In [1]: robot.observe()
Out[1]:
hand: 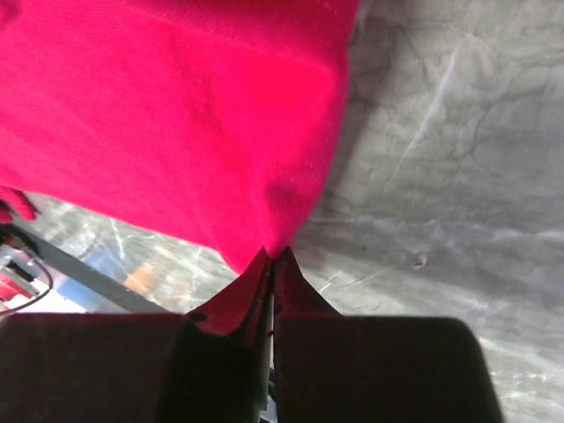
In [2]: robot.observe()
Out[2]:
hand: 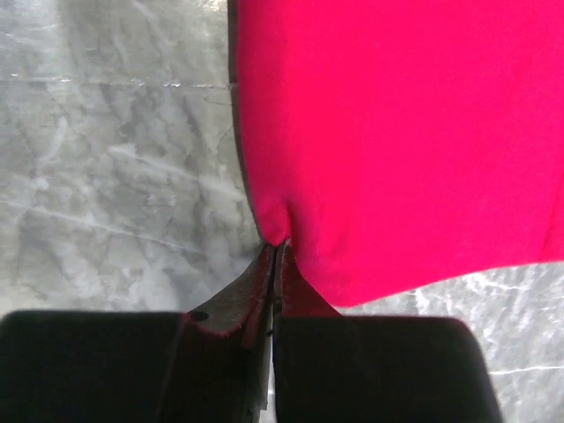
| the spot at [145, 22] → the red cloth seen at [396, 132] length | 102 mm |
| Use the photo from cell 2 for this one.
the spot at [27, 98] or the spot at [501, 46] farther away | the spot at [501, 46] |
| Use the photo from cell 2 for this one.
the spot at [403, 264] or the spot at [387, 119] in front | the spot at [387, 119] |
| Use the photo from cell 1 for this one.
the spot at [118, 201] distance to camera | 217 mm |
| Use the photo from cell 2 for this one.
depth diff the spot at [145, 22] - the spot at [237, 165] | -28 mm |
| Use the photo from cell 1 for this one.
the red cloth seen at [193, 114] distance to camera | 120 mm |
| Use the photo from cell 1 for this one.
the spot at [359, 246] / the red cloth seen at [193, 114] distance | 78 mm |
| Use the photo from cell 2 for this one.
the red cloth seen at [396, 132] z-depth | 147 mm |
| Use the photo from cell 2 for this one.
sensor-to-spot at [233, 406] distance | 60 mm |
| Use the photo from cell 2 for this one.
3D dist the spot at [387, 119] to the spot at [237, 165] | 64 mm |
